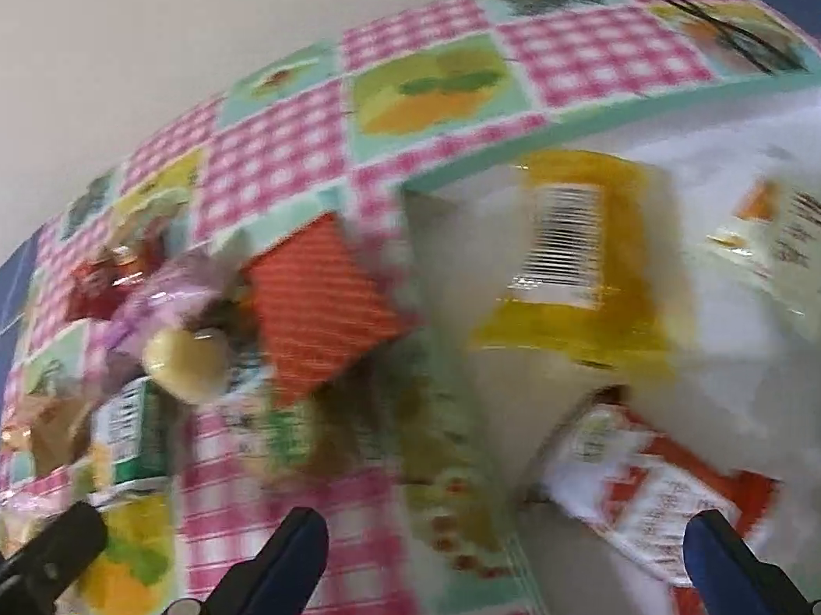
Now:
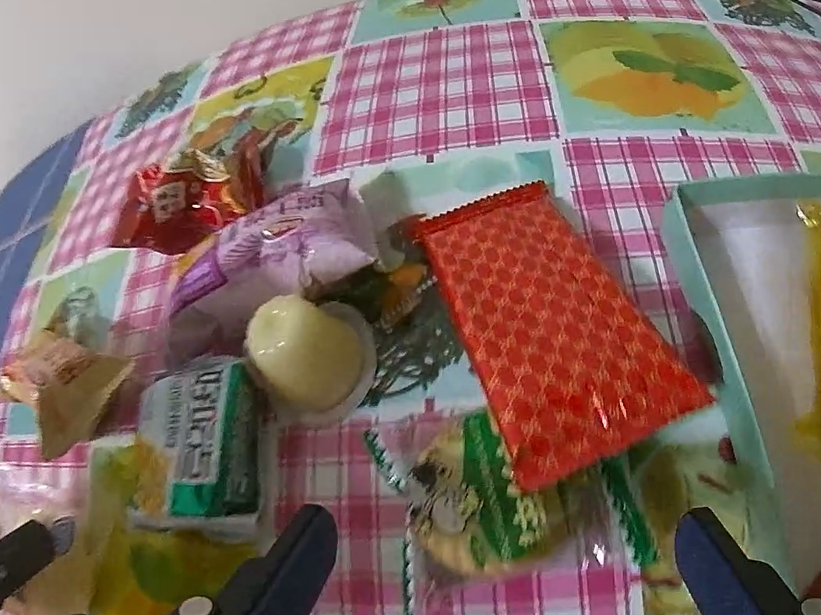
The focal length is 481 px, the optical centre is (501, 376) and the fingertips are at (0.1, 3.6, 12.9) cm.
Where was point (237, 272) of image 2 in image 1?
[138, 322]
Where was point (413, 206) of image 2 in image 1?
[254, 251]
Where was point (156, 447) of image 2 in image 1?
[103, 445]
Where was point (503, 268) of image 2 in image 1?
[288, 279]
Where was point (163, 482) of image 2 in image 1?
[109, 465]
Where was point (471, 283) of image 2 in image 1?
[271, 294]
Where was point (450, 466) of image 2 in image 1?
[259, 414]
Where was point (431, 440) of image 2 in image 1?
[252, 401]
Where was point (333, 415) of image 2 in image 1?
[208, 403]
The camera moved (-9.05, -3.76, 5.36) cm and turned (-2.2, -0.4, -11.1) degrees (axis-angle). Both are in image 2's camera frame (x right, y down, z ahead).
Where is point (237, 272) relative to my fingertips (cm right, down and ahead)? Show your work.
Match in image 1: (138, 322)
Lens distortion: too large to triangulate
Estimated depth ≈ 15.5 cm
Right of the camera ≈ -9.7 cm
Down from the camera ≈ -3.8 cm
From the fingertips = (right, down, depth) - fingertips = (-9.7, -3.8, 15.5) - (0.1, 3.6, 12.9) = (-9.8, -7.4, 2.6) cm
Between the fingers? no
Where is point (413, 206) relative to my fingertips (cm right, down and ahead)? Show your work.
Match in image 1: (254, 251)
Lens distortion: too large to triangulate
Estimated depth ≈ 19.9 cm
Right of the camera ≈ -3.9 cm
Down from the camera ≈ -7.5 cm
From the fingertips = (right, down, depth) - fingertips = (-3.9, -7.5, 19.9) - (0.1, 3.6, 12.9) = (-4.0, -11.1, 7.0) cm
Between the fingers? no
